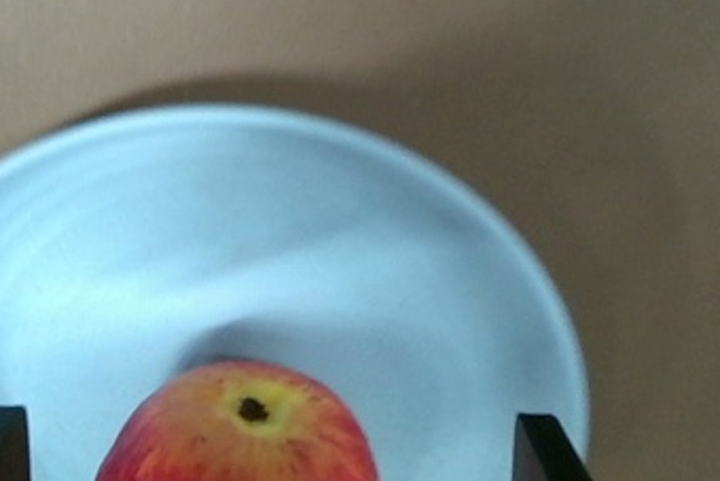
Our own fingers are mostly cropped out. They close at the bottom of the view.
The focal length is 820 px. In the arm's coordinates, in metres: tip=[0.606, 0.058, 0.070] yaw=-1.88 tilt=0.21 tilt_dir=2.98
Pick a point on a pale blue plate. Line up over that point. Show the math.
Pale blue plate: at (149, 248)
Where the gripper would land: (279, 305)
Offset right in the image ≈ -0.034 m
Offset up in the image ≈ 0.020 m
Image right, in the arm's axes = (cos(yaw), sin(yaw)) = (cos(-1.88), sin(-1.88)) = (-0.304, -0.953)
Image up, in the arm's axes = (-sin(yaw), cos(yaw)) = (0.953, -0.304)
Move = offset right × image right + offset up × image up = -0.034 × (-0.304, -0.953) + 0.020 × (0.953, -0.304) = (0.029, 0.026) m
Goal = tip + move = (0.606, 0.058) + (0.029, 0.026) = (0.635, 0.084) m
Distance to move = √(0.029² + 0.026²) = 0.039 m
Already lined up (within 0.02 m)? 0.039 ≥ 0.02, so no
